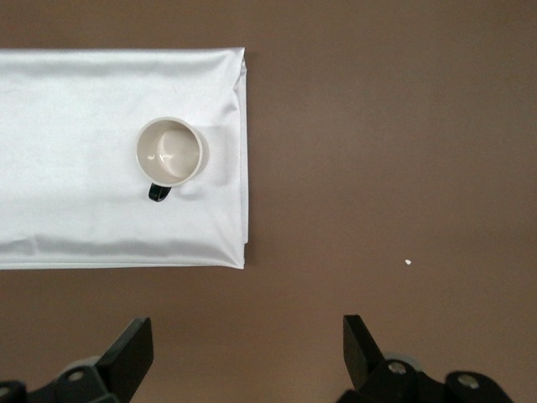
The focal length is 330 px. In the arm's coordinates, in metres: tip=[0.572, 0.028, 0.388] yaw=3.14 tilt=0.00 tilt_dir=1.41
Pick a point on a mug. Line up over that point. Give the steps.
Mug: pixel (169, 146)
Going straight down, the gripper lands at: (262, 211)
Offset right in the picture ≈ -0.148 m
Offset up in the picture ≈ 0.108 m
Picture right, in the arm's axes = (cos(yaw), sin(yaw)) = (cos(3.14), sin(3.14)) = (-1.000, 0.002)
Picture up, in the arm's axes = (-sin(yaw), cos(yaw)) = (-0.002, -1.000)
Move = offset right × picture right + offset up × picture up = -0.148 × (-1.000, 0.002) + 0.108 × (-0.002, -1.000) = (0.148, -0.108) m
Target = tip + move = (0.572, 0.028) + (0.148, -0.108) = (0.720, -0.080) m
Length of the move = √(0.148² + (-0.108)²) = 0.183 m
Lined up to begin with (within 0.02 m)? 0.183 ≥ 0.02, so no
